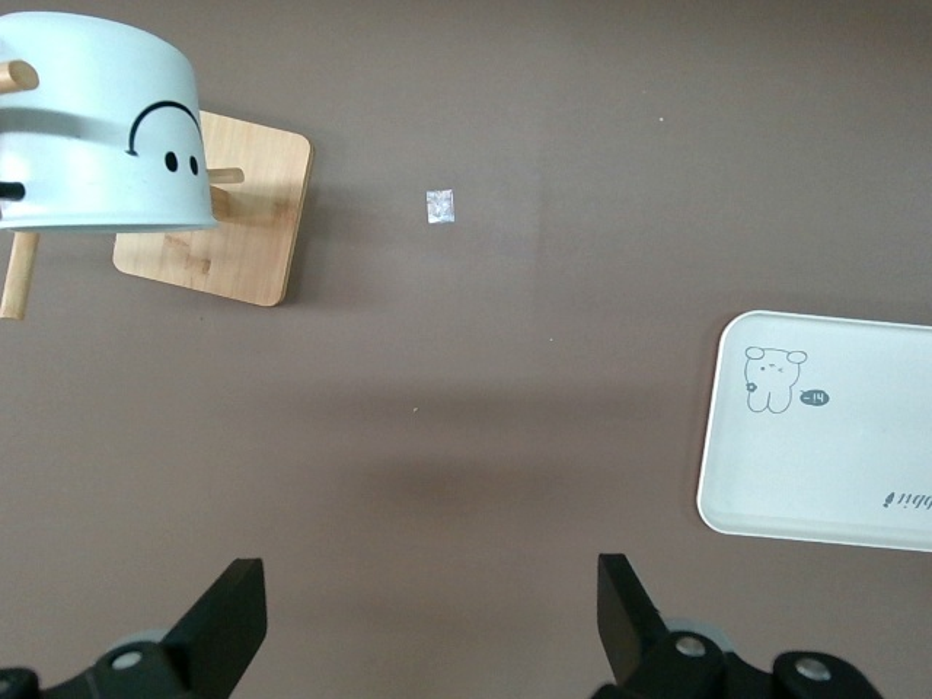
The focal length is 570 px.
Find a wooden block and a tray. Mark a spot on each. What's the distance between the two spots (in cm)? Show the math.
Wooden block: at (238, 261), depth ~ 52.1 cm
Tray: at (817, 455), depth ~ 54.6 cm
Offset in the image plane ~ 58.4 cm
Depth offset = 54.6 - 52.1 = 2.5 cm
Distance = sqrt(offset in the image plane**2 + depth offset**2) = sqrt(58.4**2 + 2.5**2) = 58.5 cm
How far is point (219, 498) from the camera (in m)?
0.559
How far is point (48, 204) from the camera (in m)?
0.244
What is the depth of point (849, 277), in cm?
52.7
